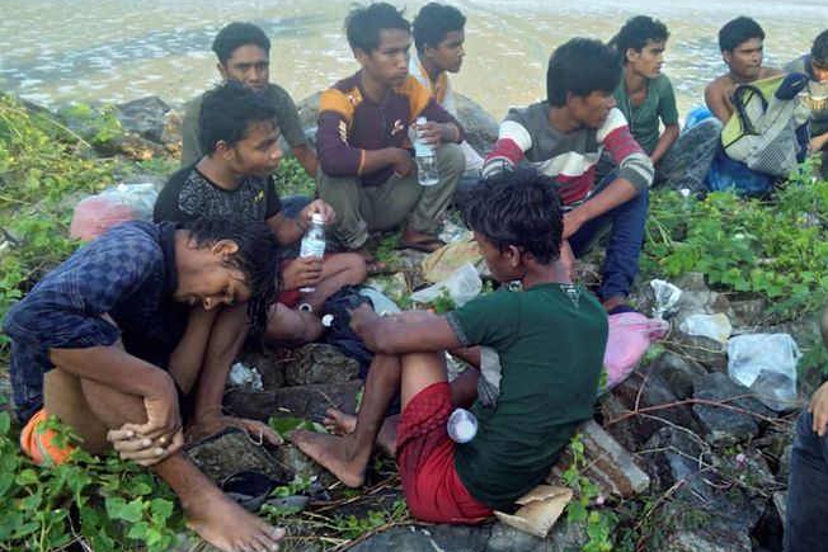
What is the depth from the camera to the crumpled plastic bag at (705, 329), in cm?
422.7
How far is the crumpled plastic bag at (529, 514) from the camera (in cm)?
277.3
